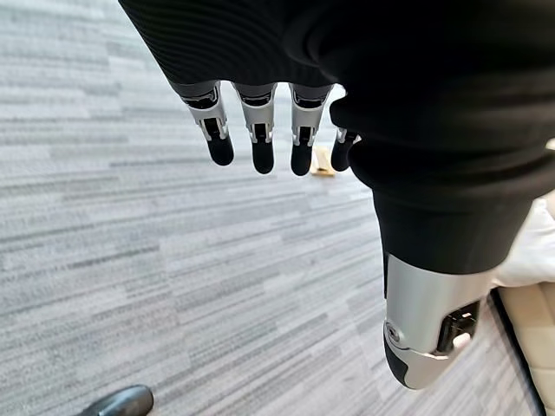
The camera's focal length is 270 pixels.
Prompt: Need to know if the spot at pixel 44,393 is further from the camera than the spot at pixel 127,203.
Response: no

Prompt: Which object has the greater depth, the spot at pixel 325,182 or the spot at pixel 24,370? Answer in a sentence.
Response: Of the spot at pixel 325,182 and the spot at pixel 24,370, the one farther from the camera is the spot at pixel 325,182.

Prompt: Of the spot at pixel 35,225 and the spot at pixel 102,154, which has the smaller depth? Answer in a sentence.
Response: Comparing how far the spot at pixel 35,225 and the spot at pixel 102,154 are from the camera, the nearer is the spot at pixel 35,225.

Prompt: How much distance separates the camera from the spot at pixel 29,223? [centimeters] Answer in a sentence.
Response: The range from the camera to the spot at pixel 29,223 is 50.4 cm.

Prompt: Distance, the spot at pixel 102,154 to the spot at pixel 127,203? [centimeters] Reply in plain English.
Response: Straight-line distance, the spot at pixel 102,154 to the spot at pixel 127,203: 12.3 cm.

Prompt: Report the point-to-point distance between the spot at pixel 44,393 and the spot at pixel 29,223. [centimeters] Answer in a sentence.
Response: Going straight from the spot at pixel 44,393 to the spot at pixel 29,223 covers 29.9 cm.

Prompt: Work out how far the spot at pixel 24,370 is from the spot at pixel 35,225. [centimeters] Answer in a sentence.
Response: The 3D distance between the spot at pixel 24,370 and the spot at pixel 35,225 comes to 25.1 cm.

